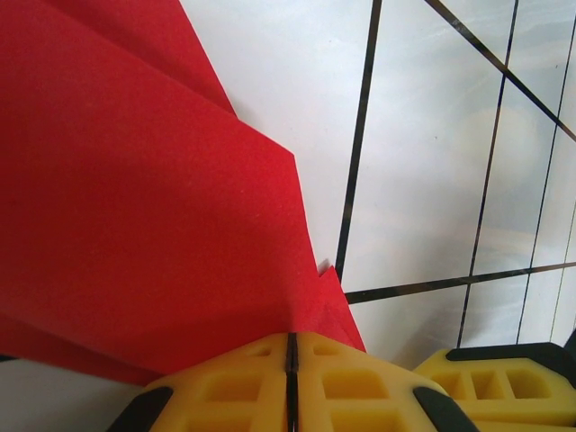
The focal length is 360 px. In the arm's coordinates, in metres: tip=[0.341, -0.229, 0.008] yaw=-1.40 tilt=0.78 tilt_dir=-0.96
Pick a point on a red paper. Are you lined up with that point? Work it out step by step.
Red paper: pixel (157, 251)
Going straight down, the gripper lands at: (291, 347)
Gap right in the image ~ -0.035 m
Gap up in the image ~ 0.032 m
Image right, in the arm's axes = (cos(yaw), sin(yaw)) = (cos(-1.40), sin(-1.40)) = (0.170, -0.985)
Image up, in the arm's axes = (-sin(yaw), cos(yaw)) = (0.985, 0.170)
Move = gap right * image right + gap up * image up = -0.035 * (0.170, -0.985) + 0.032 * (0.985, 0.170) = (0.026, 0.040) m
Goal = tip + move = (0.341, -0.229) + (0.026, 0.040) = (0.367, -0.189) m
Length of the move = sqrt(0.026**2 + 0.040**2) = 0.048 m
Lined up (within 0.02 m)? 0.048 >= 0.02, so no
